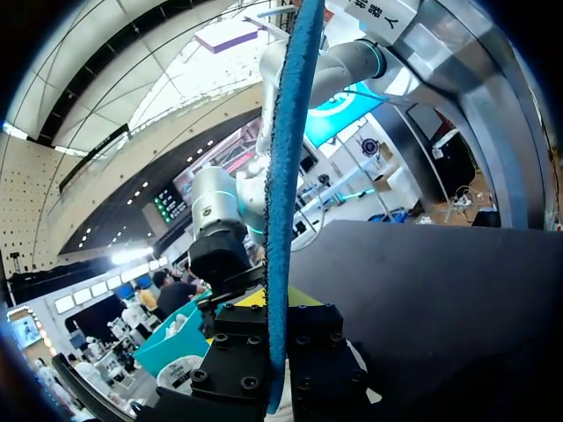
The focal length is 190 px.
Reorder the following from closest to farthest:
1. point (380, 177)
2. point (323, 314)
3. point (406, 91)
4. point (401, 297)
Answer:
1. point (323, 314)
2. point (401, 297)
3. point (406, 91)
4. point (380, 177)

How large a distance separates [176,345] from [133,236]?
7.364 m

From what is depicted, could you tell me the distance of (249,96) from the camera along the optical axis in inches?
206.21

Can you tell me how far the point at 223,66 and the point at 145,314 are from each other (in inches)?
283.18

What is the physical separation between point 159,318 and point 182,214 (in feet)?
12.106

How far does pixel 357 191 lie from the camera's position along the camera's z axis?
4067mm

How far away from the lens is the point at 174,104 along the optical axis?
441.0 centimetres

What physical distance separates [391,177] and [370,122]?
60.1cm

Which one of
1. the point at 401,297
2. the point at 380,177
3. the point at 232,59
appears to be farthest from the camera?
the point at 232,59

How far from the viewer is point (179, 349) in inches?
13.52

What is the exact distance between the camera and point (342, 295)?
365mm

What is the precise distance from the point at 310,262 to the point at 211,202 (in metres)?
0.486

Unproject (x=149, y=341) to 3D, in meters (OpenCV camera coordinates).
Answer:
(-0.489, 0.476, 0.450)

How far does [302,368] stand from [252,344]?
23 millimetres

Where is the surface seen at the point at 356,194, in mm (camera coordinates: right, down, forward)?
(1802, -485, 4065)

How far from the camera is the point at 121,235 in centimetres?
535.5

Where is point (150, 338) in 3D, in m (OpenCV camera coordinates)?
(-0.494, 0.472, 0.468)

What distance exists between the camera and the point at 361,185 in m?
3.806

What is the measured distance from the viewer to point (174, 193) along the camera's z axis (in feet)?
19.212

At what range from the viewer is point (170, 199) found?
19.153 ft

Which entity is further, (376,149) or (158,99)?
(158,99)

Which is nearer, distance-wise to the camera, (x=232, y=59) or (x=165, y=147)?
(x=232, y=59)

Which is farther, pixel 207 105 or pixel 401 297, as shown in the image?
pixel 207 105
